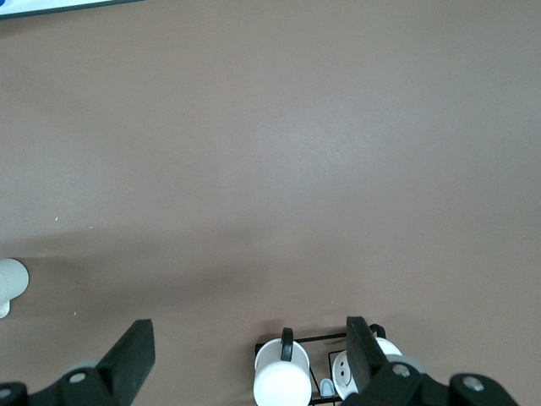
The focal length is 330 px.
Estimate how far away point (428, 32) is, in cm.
58.2
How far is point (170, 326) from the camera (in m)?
0.624
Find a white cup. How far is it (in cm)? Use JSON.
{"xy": [282, 384], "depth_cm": 47.1}
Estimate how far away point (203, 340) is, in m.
0.627
